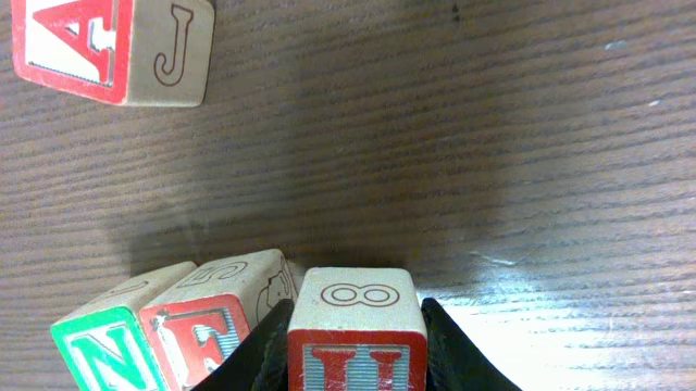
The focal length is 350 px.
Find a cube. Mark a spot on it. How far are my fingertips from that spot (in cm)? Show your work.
Where the fingertips would meet: pixel (347, 320), depth ~ 9.5 cm
Cube: pixel (356, 331), depth ~ 7.2 cm
Ahead = object depth - fingertip depth = 7.2 - 9.5 = -2.3 cm
Right of the fingertips ~ 0.2 cm
Down from the fingertips ~ -0.6 cm
Distance = sqrt(ahead**2 + right**2 + down**2) = sqrt((-2.3)**2 + 0.2**2 + (-0.6)**2) = 2.4 cm
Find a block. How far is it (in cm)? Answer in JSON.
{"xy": [116, 52], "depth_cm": 7.6}
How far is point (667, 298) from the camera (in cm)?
9.6
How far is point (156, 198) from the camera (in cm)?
11.8
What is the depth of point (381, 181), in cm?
10.3
